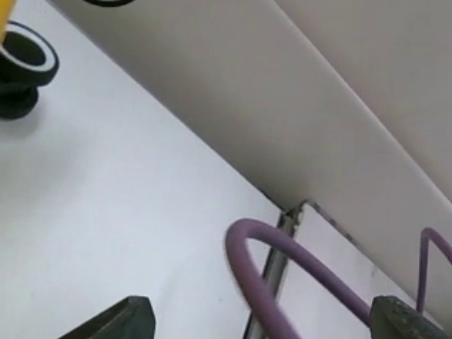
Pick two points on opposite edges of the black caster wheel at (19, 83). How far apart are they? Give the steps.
Physical size ~ 6.9 cm
Opposite edges: (8, 118), (36, 33)
Size in pixels = sqrt((36 - 8)**2 + (118 - 33)**2) = 89 px
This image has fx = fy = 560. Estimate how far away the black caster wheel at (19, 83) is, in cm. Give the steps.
Depth = focal length * physical size / size in pixels = 560 * 6.9 / 89 = 43.4 cm
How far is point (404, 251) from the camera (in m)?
0.71
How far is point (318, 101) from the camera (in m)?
0.58
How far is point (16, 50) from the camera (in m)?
0.41
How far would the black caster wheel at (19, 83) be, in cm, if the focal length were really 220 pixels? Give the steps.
Depth = focal length * physical size / size in pixels = 220 * 6.9 / 89 = 17.1 cm
